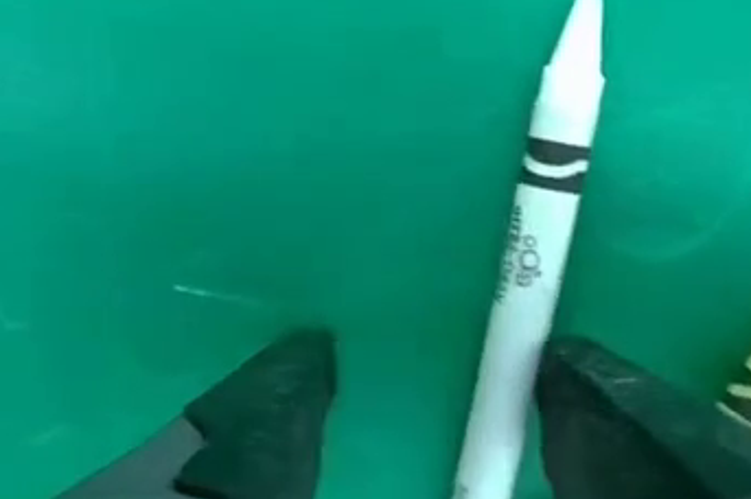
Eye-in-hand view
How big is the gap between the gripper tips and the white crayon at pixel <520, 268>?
1.9 cm
